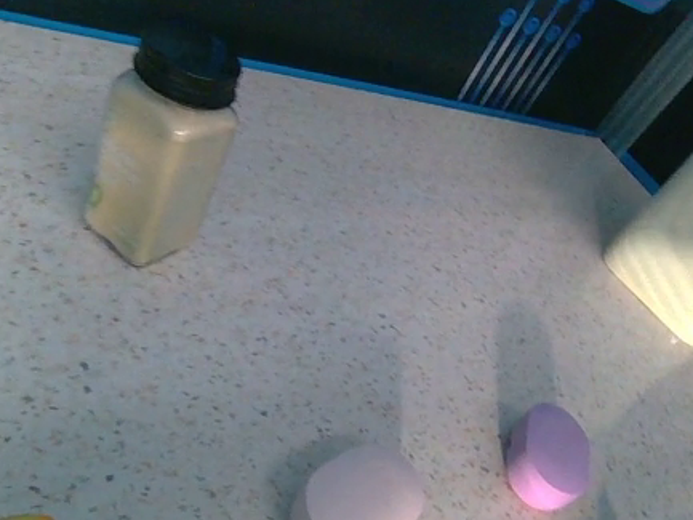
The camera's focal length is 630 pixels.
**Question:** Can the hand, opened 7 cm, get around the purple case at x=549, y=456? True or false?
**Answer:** true

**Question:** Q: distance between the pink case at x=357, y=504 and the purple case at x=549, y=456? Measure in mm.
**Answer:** Roughly 121 mm.

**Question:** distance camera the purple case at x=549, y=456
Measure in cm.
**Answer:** Close to 31.9 cm.

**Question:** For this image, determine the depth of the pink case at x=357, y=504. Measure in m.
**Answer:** It's roughly 0.249 m from the lens.

